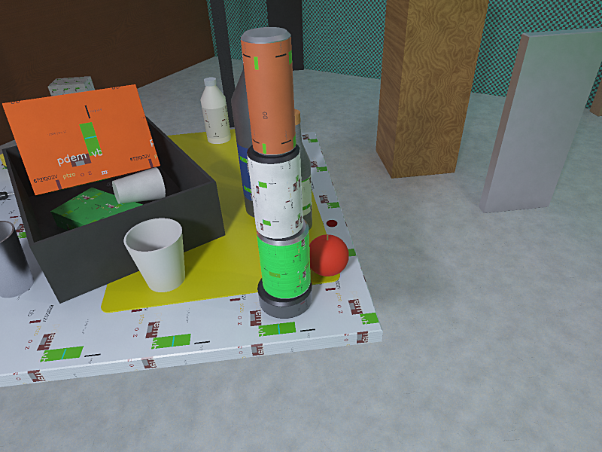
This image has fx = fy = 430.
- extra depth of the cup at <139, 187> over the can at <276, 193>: 31.5cm
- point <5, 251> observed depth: 67.8cm
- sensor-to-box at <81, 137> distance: 80.2cm
